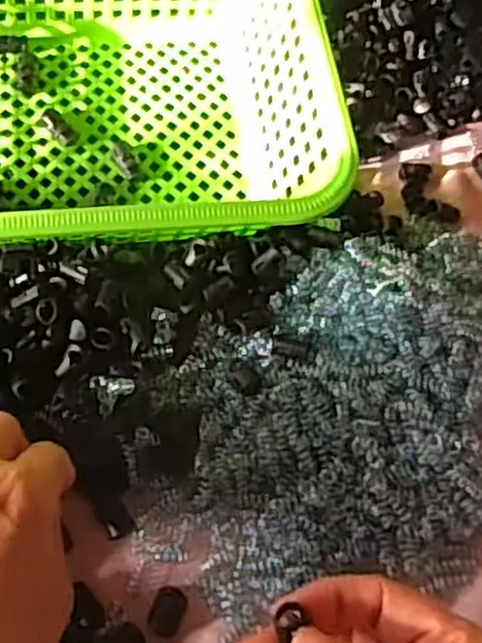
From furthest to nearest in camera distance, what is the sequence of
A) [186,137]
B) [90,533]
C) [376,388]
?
[186,137] > [376,388] > [90,533]

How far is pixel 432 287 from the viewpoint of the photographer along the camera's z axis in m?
0.455

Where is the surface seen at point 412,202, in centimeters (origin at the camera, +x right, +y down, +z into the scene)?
(10.8, -7.8, 51.4)

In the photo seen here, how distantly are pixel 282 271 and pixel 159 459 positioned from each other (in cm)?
12.7

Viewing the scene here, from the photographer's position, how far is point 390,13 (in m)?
0.546

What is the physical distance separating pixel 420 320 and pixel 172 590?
0.193 metres

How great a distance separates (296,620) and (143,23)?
38.3 cm

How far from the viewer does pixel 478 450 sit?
0.424 metres

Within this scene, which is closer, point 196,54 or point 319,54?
point 319,54

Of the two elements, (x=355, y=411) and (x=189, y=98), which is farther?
(x=189, y=98)

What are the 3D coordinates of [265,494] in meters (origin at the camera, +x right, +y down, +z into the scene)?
(0.010, 0.084, 0.397)

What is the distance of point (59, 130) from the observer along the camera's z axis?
0.466 metres

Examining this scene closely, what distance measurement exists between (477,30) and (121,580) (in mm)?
442

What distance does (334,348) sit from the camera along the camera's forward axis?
0.426m

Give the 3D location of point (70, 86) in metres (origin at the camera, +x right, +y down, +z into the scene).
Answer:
(-0.112, -0.156, 0.486)

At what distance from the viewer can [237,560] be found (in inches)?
15.19

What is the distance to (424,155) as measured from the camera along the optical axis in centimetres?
54.2

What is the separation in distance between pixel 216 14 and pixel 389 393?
0.279 m

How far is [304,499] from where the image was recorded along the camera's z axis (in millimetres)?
395

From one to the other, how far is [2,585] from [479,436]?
0.258 meters

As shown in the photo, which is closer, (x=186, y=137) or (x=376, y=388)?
(x=376, y=388)

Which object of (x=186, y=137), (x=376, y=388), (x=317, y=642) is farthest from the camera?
(x=186, y=137)

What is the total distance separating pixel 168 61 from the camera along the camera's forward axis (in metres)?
0.509
